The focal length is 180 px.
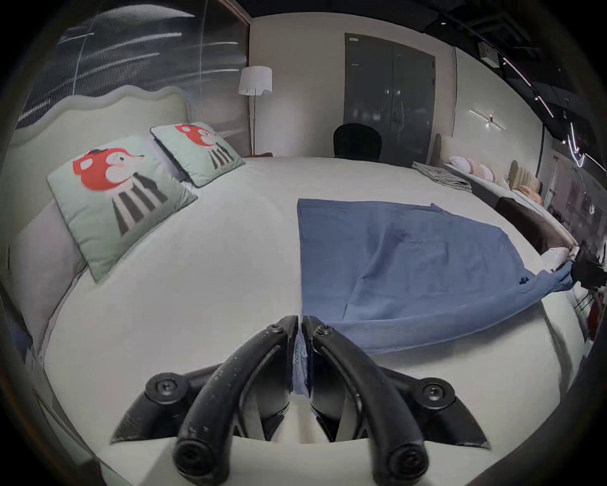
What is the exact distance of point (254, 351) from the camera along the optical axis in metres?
0.069

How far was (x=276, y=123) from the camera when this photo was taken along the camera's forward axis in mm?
2161

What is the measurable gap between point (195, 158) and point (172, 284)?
63.3 cm

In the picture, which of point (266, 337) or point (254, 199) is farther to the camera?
point (254, 199)

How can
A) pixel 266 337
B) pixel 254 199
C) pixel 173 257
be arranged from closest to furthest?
pixel 266 337 < pixel 173 257 < pixel 254 199

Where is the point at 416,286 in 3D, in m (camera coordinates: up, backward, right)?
(-0.066, -0.233, 0.170)

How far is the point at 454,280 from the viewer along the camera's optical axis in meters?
0.235

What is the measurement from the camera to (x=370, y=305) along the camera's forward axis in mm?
214

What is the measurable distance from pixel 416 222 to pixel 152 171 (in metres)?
0.740

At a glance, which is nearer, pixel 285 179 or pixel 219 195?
pixel 219 195

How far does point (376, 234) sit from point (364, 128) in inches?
66.96

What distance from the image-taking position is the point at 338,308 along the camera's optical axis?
215 millimetres

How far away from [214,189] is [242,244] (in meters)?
0.410

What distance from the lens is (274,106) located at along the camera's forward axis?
2.021 meters

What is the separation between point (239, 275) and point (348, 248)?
7.50 inches

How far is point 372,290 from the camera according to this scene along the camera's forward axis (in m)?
0.233

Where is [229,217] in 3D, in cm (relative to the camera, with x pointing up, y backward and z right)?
(6.1, -41.8, -18.5)

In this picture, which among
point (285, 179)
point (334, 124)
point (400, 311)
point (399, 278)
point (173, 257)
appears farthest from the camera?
point (334, 124)

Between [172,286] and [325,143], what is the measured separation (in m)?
2.612

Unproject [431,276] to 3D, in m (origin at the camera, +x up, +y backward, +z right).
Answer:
(-0.056, -0.247, 0.212)

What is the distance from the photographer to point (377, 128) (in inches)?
84.36

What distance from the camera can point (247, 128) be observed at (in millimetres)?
2087
